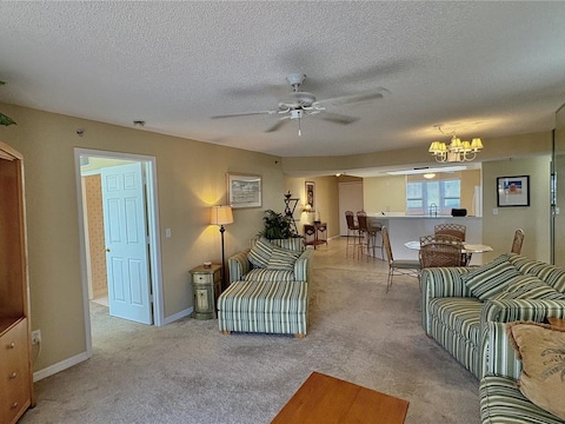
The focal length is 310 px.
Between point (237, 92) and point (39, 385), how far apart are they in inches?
118

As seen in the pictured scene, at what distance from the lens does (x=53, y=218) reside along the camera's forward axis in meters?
2.79

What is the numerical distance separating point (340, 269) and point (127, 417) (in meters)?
5.17

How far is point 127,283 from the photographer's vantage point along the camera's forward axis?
402 centimetres

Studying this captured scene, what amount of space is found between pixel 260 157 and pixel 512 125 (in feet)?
12.4

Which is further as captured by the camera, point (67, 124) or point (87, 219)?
point (87, 219)

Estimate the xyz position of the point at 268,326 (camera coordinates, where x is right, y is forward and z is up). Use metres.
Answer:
(-0.16, 3.45, -1.26)

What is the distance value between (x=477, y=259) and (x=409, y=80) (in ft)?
17.4

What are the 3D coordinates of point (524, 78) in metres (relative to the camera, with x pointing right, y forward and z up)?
(1.90, 2.66, 1.06)

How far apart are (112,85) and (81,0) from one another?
3.43 ft

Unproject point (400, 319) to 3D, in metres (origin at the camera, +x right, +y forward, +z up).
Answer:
(1.41, 3.94, -1.31)

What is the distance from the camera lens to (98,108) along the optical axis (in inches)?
110

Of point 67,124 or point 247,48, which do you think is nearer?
point 247,48

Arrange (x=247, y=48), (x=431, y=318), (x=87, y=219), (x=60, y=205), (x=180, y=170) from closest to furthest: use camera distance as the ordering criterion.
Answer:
1. (x=247, y=48)
2. (x=60, y=205)
3. (x=431, y=318)
4. (x=180, y=170)
5. (x=87, y=219)

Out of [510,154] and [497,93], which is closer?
[497,93]

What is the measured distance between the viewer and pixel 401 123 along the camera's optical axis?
3.99 metres

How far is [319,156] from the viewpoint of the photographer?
670 cm

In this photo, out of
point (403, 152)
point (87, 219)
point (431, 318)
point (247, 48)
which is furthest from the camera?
point (403, 152)

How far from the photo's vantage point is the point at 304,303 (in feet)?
11.2

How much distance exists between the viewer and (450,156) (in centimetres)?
469

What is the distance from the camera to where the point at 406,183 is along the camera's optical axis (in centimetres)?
1048

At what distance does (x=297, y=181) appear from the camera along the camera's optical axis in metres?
9.28

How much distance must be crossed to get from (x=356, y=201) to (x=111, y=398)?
10.7 m
